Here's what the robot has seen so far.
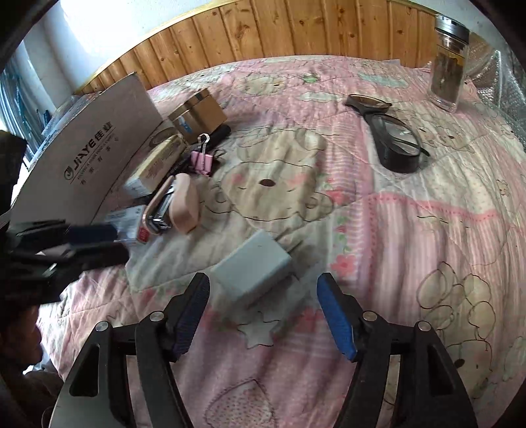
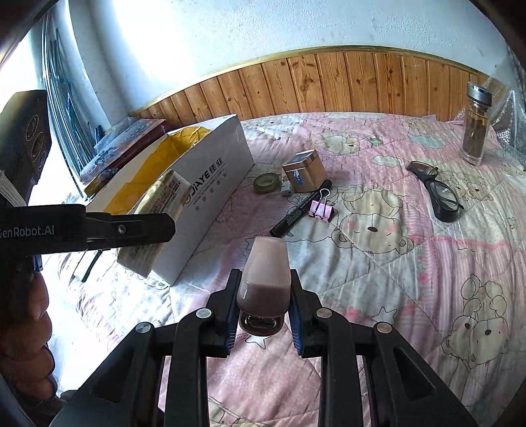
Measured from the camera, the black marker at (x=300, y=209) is 28cm away.
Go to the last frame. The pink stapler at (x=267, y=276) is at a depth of 9cm.
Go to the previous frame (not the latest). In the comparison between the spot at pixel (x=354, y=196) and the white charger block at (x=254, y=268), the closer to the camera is the white charger block at (x=254, y=268).
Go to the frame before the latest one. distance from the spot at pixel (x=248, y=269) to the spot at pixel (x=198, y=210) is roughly 8cm
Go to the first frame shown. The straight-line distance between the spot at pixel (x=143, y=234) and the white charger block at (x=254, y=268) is 11cm.
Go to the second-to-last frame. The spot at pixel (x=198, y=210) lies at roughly 16cm from the camera.
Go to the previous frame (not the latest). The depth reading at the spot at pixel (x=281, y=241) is 14cm.
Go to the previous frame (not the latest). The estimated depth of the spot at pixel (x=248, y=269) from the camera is 11cm.
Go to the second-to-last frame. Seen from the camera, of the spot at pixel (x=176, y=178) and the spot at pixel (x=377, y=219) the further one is the spot at pixel (x=176, y=178).
